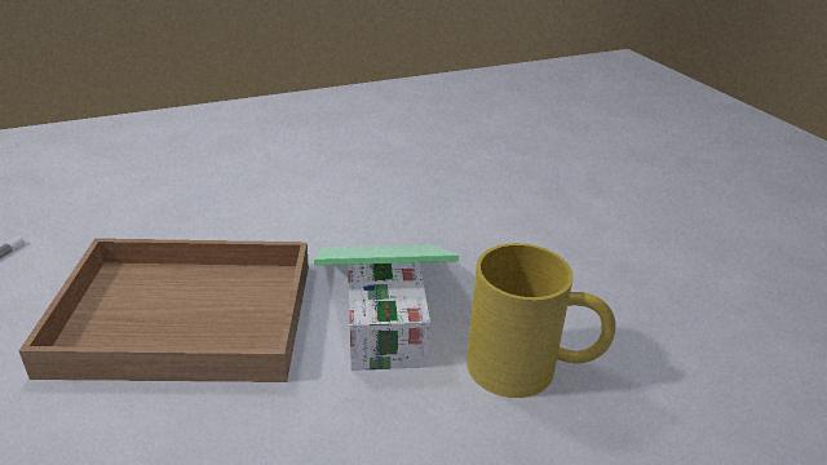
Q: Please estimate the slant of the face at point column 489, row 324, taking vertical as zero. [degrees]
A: 0
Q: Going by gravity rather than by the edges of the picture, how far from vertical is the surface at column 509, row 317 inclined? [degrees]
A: 0
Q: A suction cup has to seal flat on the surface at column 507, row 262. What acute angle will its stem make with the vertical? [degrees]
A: 90
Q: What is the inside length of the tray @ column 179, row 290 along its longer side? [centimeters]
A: 18.0
